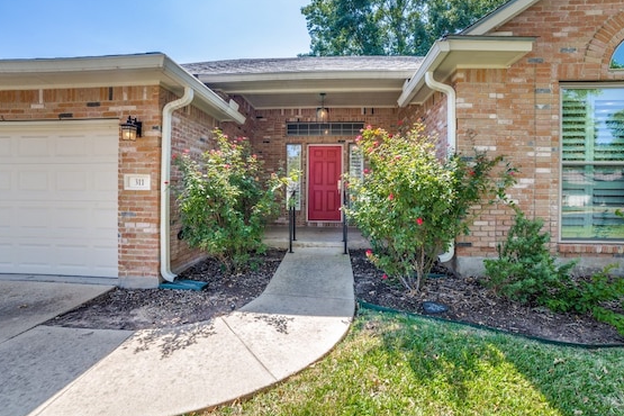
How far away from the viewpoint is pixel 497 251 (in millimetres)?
4158

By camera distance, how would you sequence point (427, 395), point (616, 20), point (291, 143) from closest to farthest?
point (427, 395)
point (616, 20)
point (291, 143)

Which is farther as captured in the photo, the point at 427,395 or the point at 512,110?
the point at 512,110

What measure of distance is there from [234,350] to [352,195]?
244 cm

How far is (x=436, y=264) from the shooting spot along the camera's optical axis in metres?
4.71

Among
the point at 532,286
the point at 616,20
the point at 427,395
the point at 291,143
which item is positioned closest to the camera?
the point at 427,395

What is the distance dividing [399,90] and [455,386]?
509 centimetres

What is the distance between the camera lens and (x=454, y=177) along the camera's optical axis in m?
3.48

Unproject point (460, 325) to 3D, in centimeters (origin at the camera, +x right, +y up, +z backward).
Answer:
(144, -113, -302)

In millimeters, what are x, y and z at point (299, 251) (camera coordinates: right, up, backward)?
(-215, -748, -5467)

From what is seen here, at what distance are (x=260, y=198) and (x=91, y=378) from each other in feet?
9.48

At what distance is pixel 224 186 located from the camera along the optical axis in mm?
4167

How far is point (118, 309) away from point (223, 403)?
2.26 meters

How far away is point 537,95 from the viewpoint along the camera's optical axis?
13.6 ft

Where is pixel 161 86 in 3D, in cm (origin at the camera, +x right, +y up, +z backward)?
(-202, 164, -410)

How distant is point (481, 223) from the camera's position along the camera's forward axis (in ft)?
13.9

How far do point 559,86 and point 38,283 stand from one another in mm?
7629

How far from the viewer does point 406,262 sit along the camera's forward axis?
12.1 ft

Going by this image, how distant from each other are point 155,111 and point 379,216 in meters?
3.22

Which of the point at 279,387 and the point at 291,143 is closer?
the point at 279,387

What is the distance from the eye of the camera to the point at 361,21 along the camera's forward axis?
17602 millimetres

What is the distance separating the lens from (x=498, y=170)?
415 centimetres

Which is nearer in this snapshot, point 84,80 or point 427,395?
point 427,395
